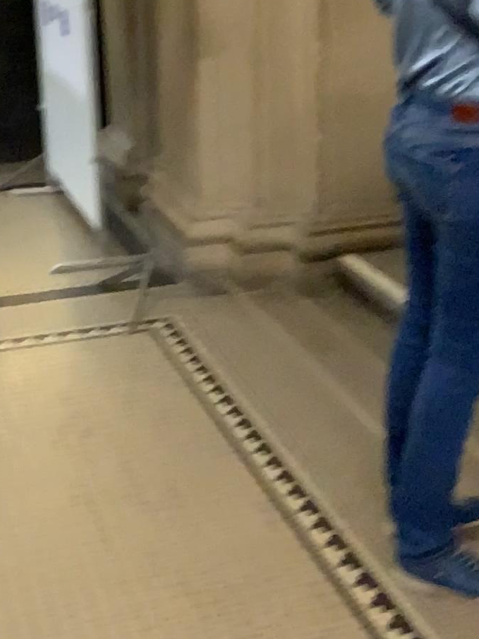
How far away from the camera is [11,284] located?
4.34 metres

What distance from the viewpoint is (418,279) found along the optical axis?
237cm

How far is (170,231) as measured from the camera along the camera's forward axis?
14.6ft

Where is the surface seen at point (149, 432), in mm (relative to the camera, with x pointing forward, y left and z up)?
(3224, 261, -326)

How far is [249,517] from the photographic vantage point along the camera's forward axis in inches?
110

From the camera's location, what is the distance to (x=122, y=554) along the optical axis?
2.64 m

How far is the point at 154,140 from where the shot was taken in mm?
4684

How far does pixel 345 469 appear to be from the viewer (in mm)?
2991

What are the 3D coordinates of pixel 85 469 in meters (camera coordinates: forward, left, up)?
(3.02, 0.42, -0.41)

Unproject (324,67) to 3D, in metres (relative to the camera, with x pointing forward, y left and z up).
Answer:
(3.97, -0.30, 0.90)

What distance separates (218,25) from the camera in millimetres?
4156

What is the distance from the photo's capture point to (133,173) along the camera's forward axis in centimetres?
466
